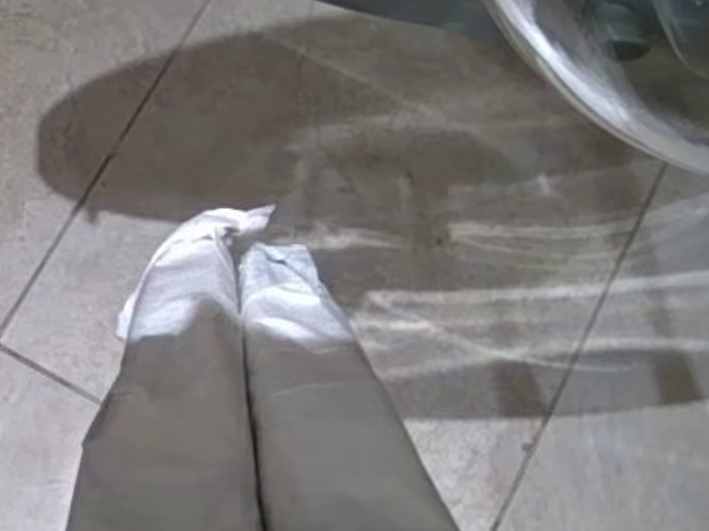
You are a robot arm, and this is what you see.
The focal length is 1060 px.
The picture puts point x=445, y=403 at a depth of 71 centimeters.
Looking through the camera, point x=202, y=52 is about 77 centimeters away.
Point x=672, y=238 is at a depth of 78 centimeters.
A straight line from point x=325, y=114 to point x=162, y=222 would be 14 centimeters long.
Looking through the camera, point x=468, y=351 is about 72 centimeters away.
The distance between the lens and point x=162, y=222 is 72 centimeters.
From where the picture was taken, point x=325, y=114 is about 77 centimeters away.
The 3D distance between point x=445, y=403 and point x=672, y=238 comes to 20 centimeters.
